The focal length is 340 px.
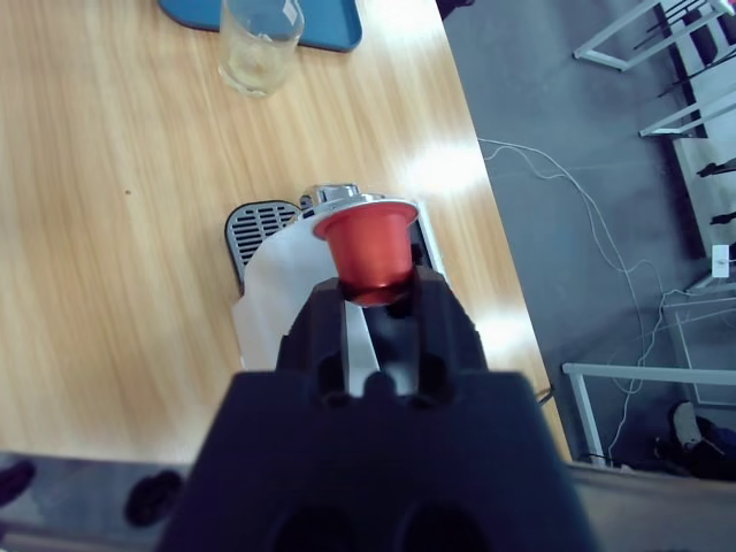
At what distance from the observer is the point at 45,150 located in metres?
0.274

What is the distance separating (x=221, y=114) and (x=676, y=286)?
3.186 m

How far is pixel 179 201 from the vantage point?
12.58 inches

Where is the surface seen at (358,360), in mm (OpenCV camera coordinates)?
(-8, 29, 143)

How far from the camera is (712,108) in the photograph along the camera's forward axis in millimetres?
2732

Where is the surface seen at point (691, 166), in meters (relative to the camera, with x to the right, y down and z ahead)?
(2.586, -1.038, 2.749)

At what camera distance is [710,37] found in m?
1.737

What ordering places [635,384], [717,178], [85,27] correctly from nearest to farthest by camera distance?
[85,27] < [635,384] < [717,178]

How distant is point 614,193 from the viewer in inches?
87.27

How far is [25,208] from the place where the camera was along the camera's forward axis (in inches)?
10.36

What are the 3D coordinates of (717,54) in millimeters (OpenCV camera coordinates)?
(1844, -1292, 1738)

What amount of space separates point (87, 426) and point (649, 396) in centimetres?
268.1

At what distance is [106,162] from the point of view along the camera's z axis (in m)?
0.295

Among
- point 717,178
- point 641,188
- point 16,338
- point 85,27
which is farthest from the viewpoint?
point 717,178

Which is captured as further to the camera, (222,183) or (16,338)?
(222,183)

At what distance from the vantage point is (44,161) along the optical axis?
27.3cm

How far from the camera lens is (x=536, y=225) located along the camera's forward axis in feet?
5.844

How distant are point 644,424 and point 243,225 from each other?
255.4 cm

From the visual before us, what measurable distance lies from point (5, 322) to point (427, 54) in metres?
0.578

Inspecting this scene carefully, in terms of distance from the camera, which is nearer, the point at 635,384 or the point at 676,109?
the point at 635,384

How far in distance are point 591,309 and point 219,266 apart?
2.094 metres

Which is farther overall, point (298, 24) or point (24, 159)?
point (298, 24)

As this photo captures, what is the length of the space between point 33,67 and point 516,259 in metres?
1.700
